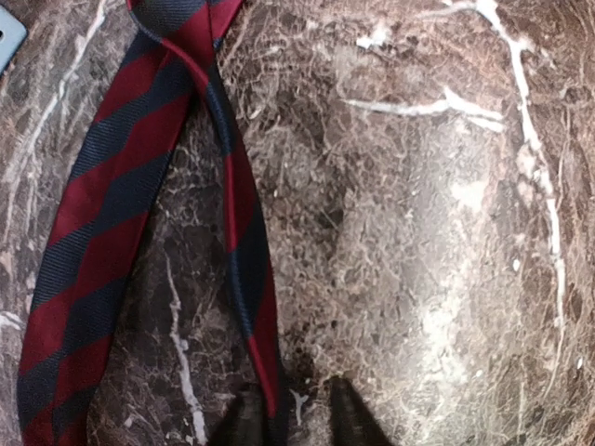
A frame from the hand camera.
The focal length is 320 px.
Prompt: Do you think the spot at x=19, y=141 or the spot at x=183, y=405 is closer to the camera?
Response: the spot at x=183, y=405

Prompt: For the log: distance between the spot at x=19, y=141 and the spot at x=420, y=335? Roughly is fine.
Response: 9 inches

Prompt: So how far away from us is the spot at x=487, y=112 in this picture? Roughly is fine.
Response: 4 inches

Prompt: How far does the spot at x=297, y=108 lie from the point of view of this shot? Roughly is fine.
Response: 5 inches

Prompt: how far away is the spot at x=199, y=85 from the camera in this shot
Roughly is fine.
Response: 5 inches

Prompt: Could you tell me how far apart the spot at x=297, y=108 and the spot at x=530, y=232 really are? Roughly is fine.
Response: 4 inches

